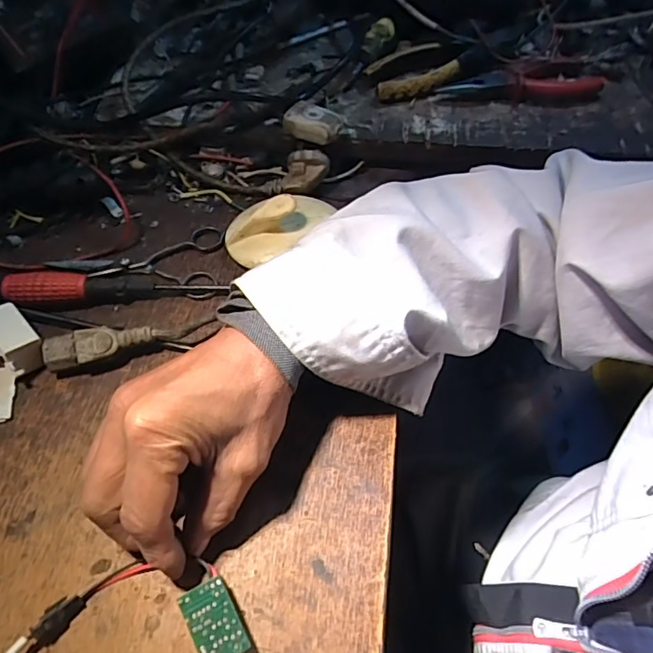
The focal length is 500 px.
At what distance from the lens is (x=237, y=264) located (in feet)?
1.241

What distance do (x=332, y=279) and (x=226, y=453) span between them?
0.354 ft

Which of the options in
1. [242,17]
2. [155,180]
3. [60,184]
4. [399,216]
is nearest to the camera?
[399,216]

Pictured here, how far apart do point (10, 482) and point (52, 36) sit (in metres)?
0.372

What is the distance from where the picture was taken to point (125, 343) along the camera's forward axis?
325 mm

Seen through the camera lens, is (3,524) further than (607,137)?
No

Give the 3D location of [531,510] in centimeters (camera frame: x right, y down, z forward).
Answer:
(21.0, 18.8, 50.9)

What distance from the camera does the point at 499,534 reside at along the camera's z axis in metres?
0.502

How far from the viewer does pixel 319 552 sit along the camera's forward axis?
0.275 metres

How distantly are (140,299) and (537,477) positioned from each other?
473mm

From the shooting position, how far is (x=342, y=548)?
10.87 inches

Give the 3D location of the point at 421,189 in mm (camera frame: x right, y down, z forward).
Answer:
(67, -96, 351)

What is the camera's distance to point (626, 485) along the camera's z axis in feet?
1.008

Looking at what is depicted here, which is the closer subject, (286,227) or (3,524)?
(3,524)

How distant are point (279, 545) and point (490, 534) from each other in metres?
0.309

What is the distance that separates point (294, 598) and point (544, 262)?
0.256 m

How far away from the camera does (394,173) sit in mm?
454

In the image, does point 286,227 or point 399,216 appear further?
point 286,227

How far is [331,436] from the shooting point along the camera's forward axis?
31.3 centimetres

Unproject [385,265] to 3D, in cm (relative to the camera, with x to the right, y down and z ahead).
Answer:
(3.4, -3.5, 28.5)

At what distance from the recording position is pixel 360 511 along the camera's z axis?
0.287 metres

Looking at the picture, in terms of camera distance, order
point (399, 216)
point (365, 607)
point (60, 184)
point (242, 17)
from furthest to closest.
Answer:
1. point (242, 17)
2. point (60, 184)
3. point (399, 216)
4. point (365, 607)

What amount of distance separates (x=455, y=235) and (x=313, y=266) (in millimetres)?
102
